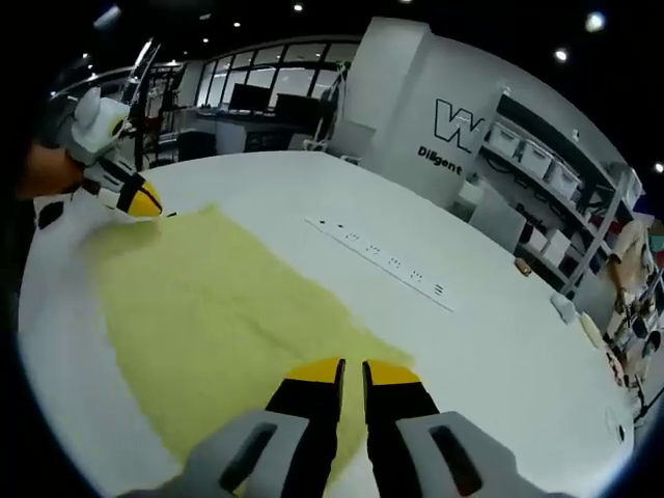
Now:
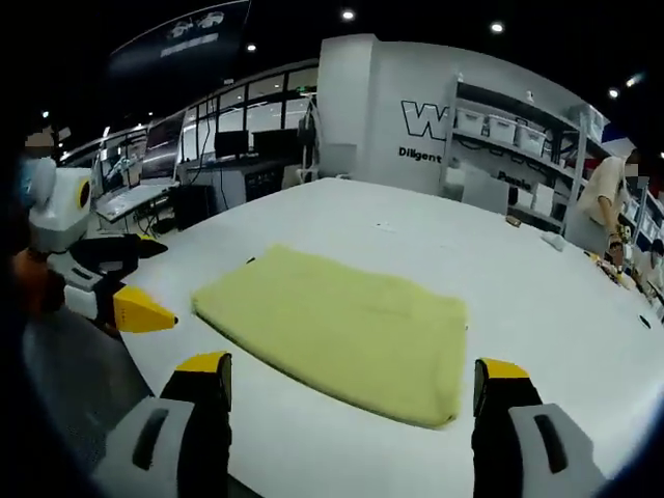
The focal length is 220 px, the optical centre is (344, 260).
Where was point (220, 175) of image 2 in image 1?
[221, 126]
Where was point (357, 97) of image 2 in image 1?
[391, 82]
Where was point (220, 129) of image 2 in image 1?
[248, 82]
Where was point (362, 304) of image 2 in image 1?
[170, 362]
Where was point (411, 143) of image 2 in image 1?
[434, 145]
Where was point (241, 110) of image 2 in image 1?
[275, 69]
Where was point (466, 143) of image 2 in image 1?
[492, 162]
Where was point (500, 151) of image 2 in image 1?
[525, 183]
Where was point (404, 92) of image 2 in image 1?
[442, 91]
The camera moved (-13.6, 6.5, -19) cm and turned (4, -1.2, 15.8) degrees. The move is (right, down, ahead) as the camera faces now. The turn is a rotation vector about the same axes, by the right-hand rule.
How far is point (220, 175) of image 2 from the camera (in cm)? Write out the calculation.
In image 1: (221, 126)
Lens distortion: too large to triangulate
Depth ≈ 195.8 cm
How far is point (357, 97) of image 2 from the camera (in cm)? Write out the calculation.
In image 1: (391, 82)
Lens distortion: too large to triangulate
Depth ≈ 201.9 cm
